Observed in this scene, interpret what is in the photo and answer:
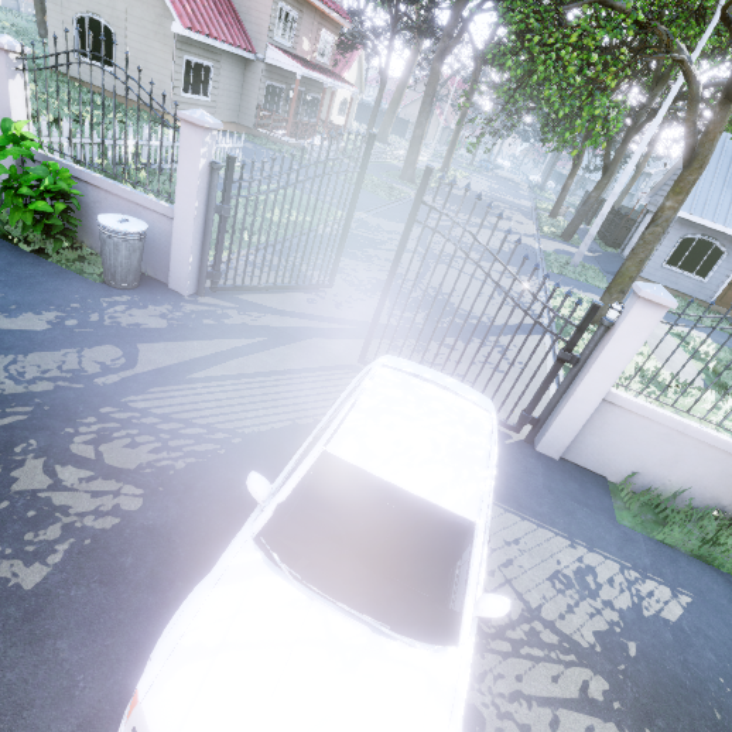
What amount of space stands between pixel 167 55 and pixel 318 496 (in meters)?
20.4

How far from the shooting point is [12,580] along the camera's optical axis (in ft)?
9.76

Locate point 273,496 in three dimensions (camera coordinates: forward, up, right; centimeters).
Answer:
(313, -93, -66)

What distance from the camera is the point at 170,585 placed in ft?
10.8

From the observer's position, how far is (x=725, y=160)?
2063cm

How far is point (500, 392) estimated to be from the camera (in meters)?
7.94

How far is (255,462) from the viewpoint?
15.3 feet

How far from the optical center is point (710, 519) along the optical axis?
19.5 ft

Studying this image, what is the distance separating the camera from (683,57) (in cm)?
1059

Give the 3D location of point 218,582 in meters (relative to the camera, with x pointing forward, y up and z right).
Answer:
(2.54, -1.27, -0.87)

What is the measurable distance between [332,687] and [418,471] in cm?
141

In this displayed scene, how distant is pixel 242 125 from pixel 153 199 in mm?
18876

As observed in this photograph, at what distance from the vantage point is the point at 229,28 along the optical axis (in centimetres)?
1988

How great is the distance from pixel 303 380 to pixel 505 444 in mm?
3028

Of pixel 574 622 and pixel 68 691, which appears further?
pixel 574 622

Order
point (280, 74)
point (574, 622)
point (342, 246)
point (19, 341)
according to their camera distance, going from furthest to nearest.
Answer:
point (280, 74) > point (342, 246) > point (19, 341) > point (574, 622)

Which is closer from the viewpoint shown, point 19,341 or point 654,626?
point 654,626

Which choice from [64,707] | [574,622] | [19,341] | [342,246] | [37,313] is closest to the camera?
[64,707]

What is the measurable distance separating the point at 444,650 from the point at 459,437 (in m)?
1.52

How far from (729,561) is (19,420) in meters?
8.30

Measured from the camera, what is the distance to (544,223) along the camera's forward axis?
31.1 metres

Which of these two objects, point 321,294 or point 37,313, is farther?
point 321,294

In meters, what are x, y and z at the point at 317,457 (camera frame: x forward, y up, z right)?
(3.08, -0.64, -0.34)
